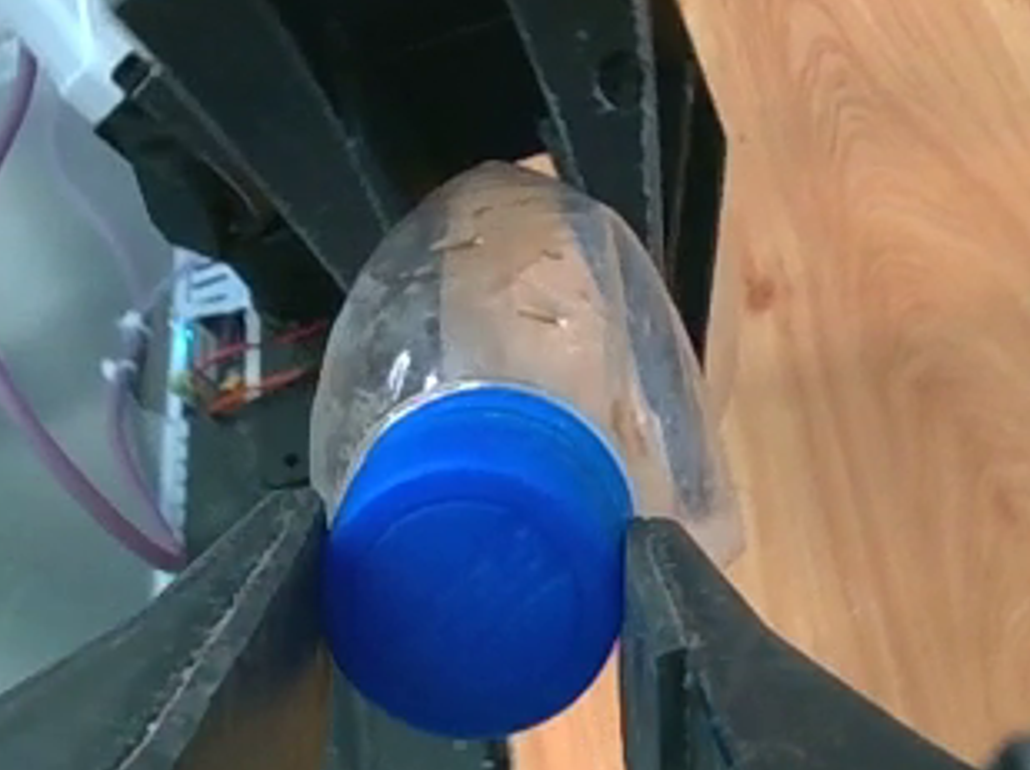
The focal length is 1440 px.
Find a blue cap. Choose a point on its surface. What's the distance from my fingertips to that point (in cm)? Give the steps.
Where the fingertips would meet: at (474, 535), depth ≈ 14.9 cm
Blue cap: at (471, 568), depth ≈ 13.0 cm
Ahead = object depth − fingertip depth = 13.0 − 14.9 = -1.9 cm
Right of the fingertips ≈ 0.0 cm
Down from the fingertips ≈ 0.1 cm
Straight-line distance = √(ahead² + right² + down²) = √((-1.9)² + 0.0² + 0.1²) = 1.9 cm
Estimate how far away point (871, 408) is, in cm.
48.9
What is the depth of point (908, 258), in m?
0.521
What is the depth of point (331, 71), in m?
0.219
